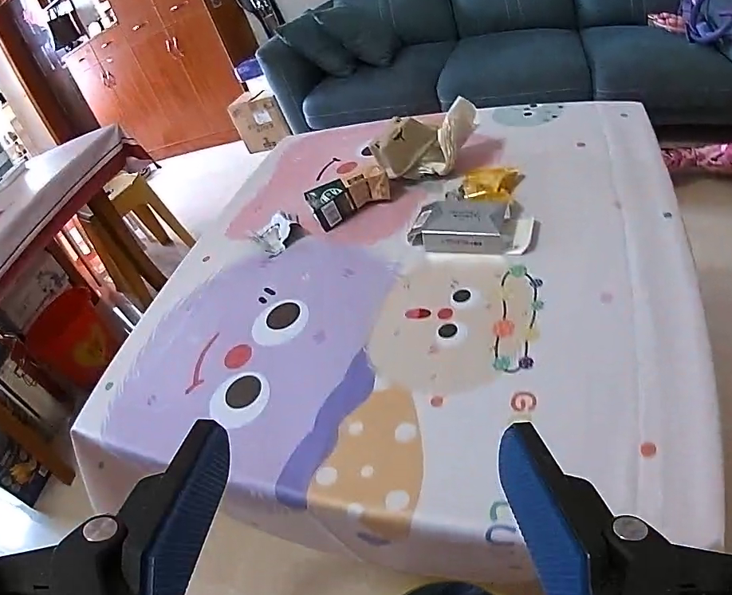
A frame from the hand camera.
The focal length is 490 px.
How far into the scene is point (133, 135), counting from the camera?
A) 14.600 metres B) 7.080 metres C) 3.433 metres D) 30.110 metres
C
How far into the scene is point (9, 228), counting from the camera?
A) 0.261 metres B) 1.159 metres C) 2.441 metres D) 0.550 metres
B
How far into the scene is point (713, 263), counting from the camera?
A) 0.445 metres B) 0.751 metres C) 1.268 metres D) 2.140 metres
C
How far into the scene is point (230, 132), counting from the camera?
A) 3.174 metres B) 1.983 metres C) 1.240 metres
A
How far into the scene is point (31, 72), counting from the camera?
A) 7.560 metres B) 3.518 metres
B
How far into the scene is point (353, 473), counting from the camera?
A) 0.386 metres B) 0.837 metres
A
